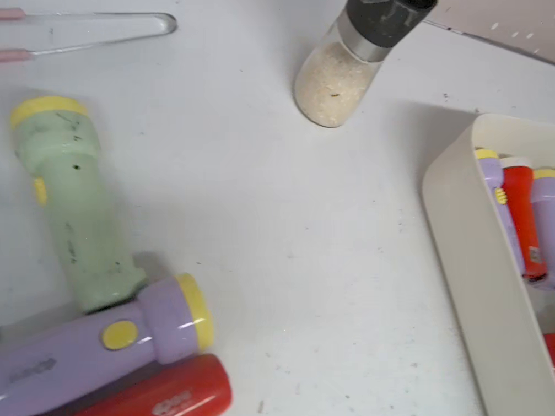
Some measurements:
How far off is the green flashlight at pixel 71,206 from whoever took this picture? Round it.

21 cm

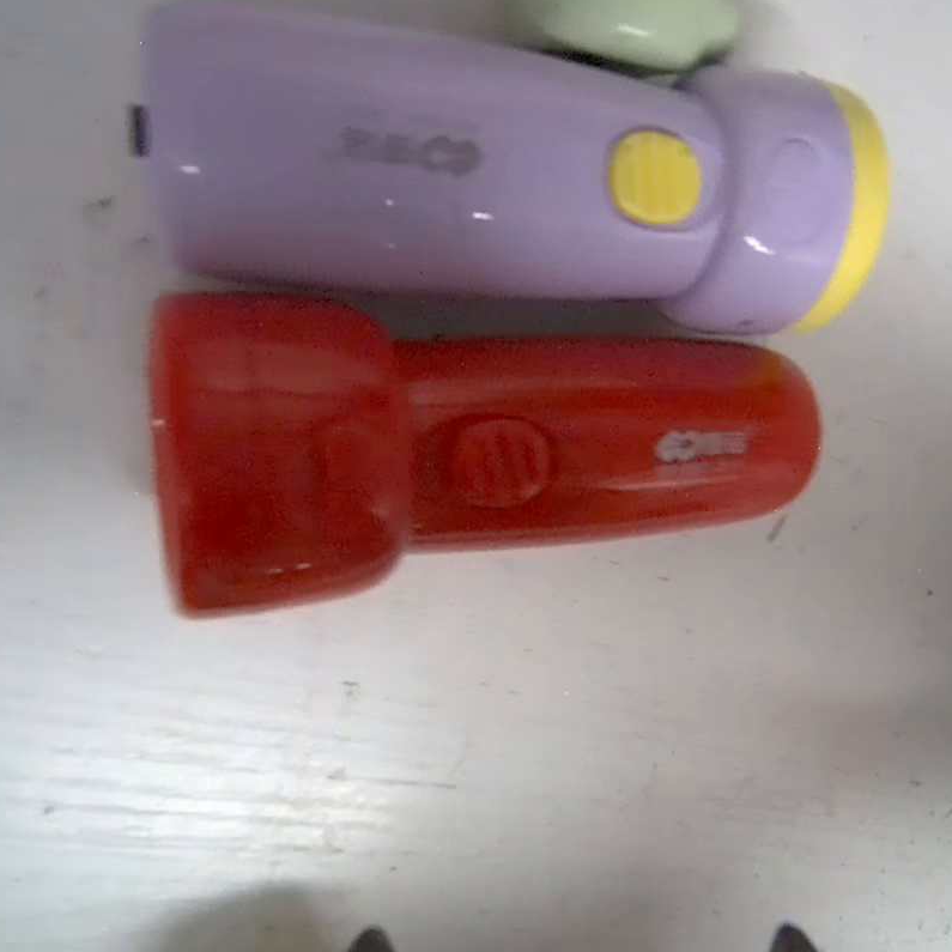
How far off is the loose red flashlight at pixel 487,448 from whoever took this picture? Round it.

12 cm

